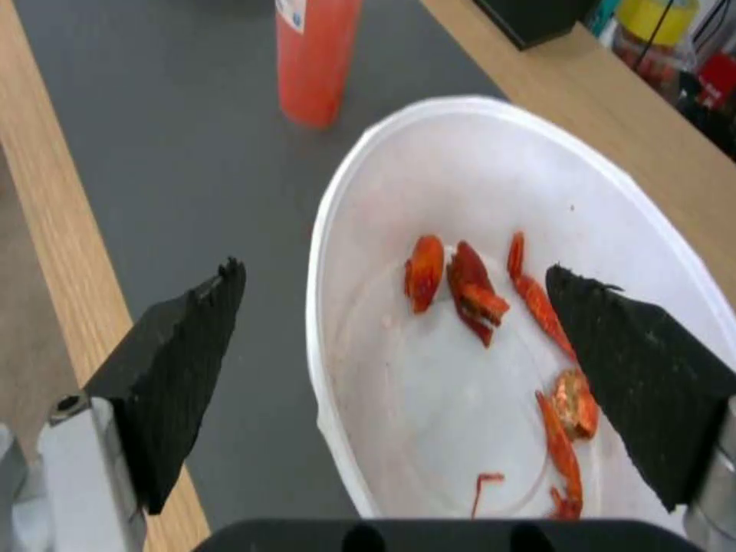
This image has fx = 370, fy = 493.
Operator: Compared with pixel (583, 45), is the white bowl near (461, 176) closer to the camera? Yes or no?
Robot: yes
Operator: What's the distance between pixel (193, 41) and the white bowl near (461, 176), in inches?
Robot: ~10.7in
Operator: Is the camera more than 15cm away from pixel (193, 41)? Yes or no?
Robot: yes
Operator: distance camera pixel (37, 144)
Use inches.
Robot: ~10.5in
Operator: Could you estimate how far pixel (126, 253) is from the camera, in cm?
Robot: ~24.4cm
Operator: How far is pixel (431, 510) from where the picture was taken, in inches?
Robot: ~8.5in
